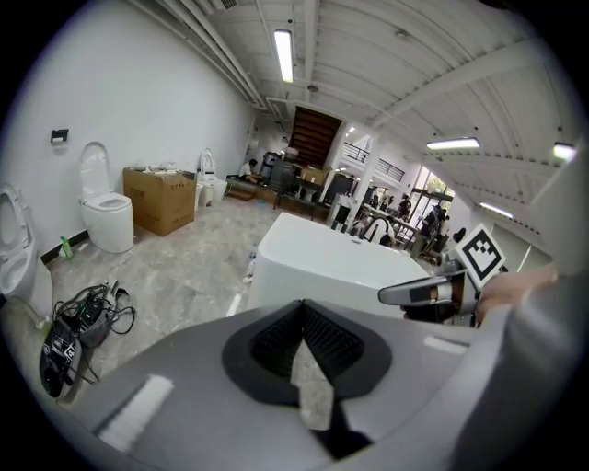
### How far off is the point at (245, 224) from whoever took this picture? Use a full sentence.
The camera's distance to the point at (245, 224) comes out to 2.04 m.

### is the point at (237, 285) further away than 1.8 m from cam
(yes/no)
No

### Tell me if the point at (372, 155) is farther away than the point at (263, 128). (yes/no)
No

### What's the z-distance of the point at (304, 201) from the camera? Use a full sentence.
In camera coordinates, the point at (304, 201) has a depth of 3.32 m.

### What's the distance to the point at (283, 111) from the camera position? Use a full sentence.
In camera coordinates, the point at (283, 111) has a depth of 3.35 m.

